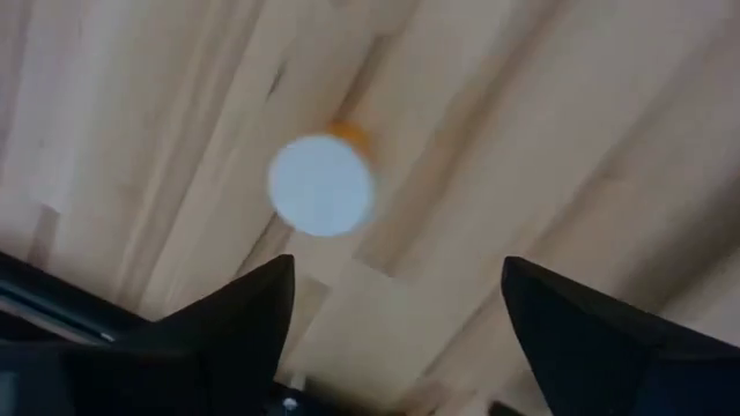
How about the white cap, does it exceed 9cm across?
Nope
